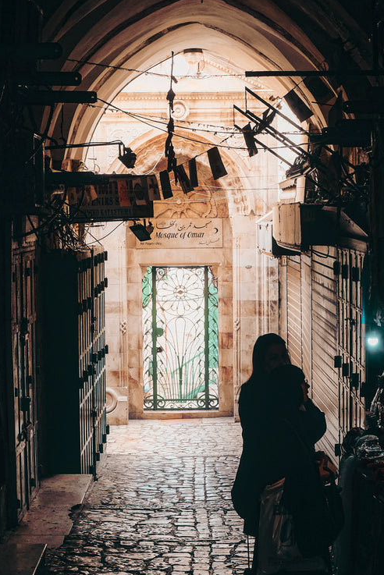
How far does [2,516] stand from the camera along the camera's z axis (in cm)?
1002

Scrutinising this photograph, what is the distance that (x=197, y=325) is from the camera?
71.0 ft

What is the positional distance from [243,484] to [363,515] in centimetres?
160

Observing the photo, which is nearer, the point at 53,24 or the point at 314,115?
the point at 53,24

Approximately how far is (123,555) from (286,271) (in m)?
10.2

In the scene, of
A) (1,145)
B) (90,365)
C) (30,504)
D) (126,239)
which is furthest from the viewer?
(126,239)

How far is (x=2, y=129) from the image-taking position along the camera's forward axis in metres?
9.66

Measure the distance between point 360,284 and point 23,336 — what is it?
348 cm

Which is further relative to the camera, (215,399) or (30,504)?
(215,399)

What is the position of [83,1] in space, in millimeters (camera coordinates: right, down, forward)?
(-1043, -2754, 11020)

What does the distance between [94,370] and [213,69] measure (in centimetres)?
680

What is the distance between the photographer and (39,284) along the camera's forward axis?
1326cm

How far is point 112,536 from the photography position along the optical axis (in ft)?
34.5

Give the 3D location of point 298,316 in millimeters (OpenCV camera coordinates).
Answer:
(1689, 459, 17689)

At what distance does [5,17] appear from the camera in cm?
744

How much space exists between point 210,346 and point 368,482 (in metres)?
13.8

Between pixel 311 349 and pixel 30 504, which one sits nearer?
pixel 30 504

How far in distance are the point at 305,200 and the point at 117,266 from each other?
7.95m

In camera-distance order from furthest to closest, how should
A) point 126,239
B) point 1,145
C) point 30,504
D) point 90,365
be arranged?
point 126,239
point 90,365
point 30,504
point 1,145

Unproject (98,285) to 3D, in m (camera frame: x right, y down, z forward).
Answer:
(-1.36, -0.03, 16.36)

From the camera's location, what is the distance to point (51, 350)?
43.7 feet

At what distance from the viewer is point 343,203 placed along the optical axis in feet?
36.4

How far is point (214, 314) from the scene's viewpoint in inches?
852
